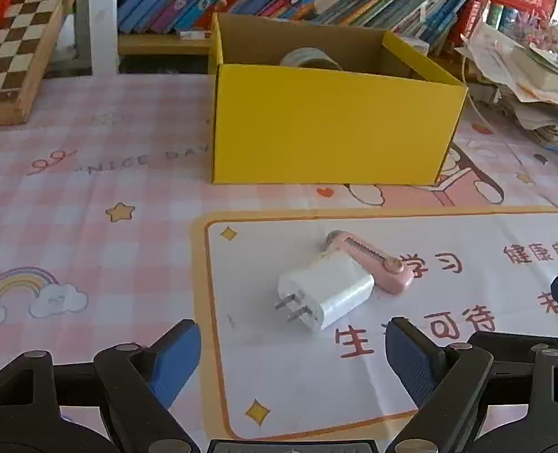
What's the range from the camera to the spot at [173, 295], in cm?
The depth is 28.5 centimetres.
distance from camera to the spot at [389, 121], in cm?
Roughly 37.1 centimetres.
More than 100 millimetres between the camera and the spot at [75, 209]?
yes
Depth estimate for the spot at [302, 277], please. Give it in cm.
The depth is 27.6 centimetres.
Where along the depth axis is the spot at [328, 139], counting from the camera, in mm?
376 millimetres or so.
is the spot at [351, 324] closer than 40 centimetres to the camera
yes
